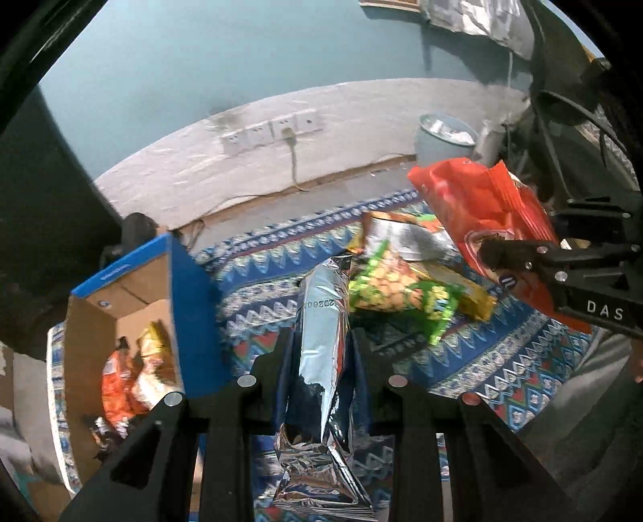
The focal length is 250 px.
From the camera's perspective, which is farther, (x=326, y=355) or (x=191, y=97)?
(x=191, y=97)

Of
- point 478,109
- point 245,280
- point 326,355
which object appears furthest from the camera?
point 478,109

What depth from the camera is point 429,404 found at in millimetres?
65

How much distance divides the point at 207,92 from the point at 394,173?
0.805 meters

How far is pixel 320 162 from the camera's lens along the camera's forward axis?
89.3 cm

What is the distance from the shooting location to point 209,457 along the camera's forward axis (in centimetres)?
4.4

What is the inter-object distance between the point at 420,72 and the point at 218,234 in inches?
39.54

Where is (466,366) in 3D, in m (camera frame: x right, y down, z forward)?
(0.182, 0.120, 0.251)

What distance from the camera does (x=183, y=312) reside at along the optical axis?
22.0cm

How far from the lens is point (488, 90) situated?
2.364 feet

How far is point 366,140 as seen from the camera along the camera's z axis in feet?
2.843

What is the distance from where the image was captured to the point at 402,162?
1.004 metres

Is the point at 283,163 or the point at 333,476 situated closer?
the point at 333,476

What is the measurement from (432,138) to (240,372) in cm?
86.6

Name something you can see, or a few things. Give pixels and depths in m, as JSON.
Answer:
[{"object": "open cardboard box", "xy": [189, 305], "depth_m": 0.240}, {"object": "silver snack packet", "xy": [322, 321], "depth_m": 0.116}]

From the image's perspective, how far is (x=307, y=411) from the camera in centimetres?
8.5

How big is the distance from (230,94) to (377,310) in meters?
0.727

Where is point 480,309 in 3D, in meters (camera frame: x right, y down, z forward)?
(0.212, 0.052, 0.275)
